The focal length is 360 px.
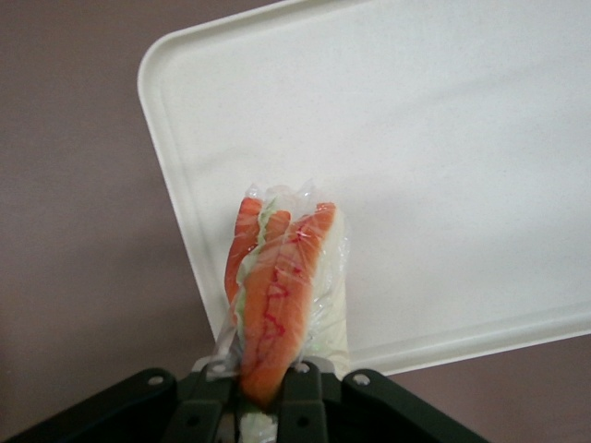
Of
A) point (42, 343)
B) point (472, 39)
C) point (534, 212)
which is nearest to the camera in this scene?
point (472, 39)

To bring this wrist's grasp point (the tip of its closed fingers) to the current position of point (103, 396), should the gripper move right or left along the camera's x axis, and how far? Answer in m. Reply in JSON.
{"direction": "left", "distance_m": 0.043}

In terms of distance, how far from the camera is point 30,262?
272mm

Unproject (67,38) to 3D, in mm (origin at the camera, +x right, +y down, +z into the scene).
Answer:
(-155, -127, 240)

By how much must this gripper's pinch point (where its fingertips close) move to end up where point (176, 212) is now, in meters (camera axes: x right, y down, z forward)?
(-0.073, -0.062, 0.086)

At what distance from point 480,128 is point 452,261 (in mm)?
94

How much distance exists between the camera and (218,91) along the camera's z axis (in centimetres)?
24.2

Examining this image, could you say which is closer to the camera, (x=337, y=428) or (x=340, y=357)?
(x=337, y=428)

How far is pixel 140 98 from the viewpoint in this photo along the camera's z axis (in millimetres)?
235

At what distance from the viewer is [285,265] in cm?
14.3

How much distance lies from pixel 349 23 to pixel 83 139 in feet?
0.656

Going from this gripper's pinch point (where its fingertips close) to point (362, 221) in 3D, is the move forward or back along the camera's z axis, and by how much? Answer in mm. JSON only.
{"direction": "forward", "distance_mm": 93}

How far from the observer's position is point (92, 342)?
0.283 m

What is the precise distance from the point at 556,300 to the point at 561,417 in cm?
9.9

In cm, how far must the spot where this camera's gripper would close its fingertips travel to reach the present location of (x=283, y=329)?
4.2

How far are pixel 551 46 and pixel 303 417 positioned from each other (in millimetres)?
272

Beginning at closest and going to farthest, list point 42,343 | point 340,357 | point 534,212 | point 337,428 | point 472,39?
point 337,428 → point 340,357 → point 472,39 → point 534,212 → point 42,343

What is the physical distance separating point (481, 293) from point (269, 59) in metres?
0.225

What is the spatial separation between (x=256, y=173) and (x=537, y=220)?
20.2cm

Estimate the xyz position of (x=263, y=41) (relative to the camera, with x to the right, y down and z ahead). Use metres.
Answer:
(-0.023, -0.122, 0.235)

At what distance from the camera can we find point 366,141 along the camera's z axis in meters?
0.246

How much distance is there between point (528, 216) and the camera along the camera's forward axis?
0.252m

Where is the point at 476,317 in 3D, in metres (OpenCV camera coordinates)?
(0.134, 0.068, 0.268)

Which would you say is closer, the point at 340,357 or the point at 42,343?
the point at 340,357

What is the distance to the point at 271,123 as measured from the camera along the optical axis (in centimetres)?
24.5

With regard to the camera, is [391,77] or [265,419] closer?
[265,419]

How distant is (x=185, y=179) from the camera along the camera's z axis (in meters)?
0.253
